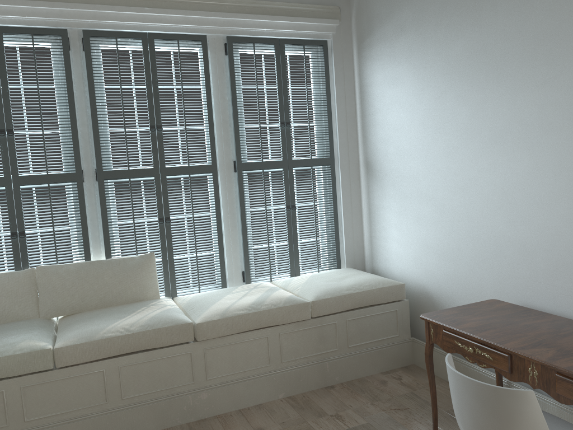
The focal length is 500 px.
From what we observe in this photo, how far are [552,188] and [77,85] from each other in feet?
9.99

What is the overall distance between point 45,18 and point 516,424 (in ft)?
11.5

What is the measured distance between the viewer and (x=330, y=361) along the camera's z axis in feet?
11.2

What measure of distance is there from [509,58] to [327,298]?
1.83m

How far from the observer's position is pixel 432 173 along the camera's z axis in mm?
3419

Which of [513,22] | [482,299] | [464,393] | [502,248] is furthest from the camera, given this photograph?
[482,299]

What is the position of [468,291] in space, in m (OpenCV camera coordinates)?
(1.18, 0.50, 3.21)

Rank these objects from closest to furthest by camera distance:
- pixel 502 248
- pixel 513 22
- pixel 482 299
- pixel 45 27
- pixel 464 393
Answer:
pixel 464 393 < pixel 513 22 < pixel 502 248 < pixel 482 299 < pixel 45 27

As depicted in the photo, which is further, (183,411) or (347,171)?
(347,171)

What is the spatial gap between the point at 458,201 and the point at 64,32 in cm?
284

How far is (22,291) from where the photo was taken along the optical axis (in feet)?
10.5

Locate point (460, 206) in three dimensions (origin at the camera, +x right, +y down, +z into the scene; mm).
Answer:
(1122, -52, 3205)

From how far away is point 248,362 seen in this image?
10.4ft

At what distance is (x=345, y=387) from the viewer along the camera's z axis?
3.37 meters

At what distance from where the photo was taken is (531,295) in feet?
9.06

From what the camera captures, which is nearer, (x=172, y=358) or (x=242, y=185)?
(x=172, y=358)

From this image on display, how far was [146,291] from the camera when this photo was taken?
3.49 meters

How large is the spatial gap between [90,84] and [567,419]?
11.5 ft

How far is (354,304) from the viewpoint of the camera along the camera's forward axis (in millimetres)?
3458

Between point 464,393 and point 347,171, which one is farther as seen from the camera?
point 347,171

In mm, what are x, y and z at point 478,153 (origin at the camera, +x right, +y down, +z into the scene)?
(1167, -373, 3021)

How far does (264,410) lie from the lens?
312cm

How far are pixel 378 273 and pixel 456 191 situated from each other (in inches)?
46.9
